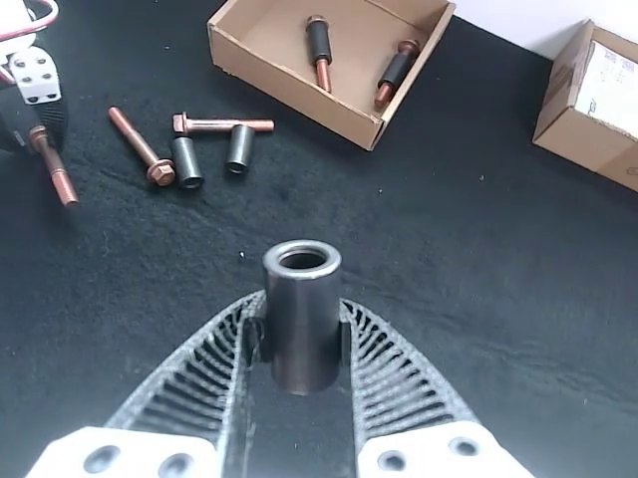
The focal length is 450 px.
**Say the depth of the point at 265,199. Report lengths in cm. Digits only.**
36.7

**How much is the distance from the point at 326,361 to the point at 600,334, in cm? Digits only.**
31.9

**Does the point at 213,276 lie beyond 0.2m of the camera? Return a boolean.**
True

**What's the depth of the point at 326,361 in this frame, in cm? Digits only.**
12.4

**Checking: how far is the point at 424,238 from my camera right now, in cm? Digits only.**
36.9

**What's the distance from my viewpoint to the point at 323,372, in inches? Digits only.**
4.9

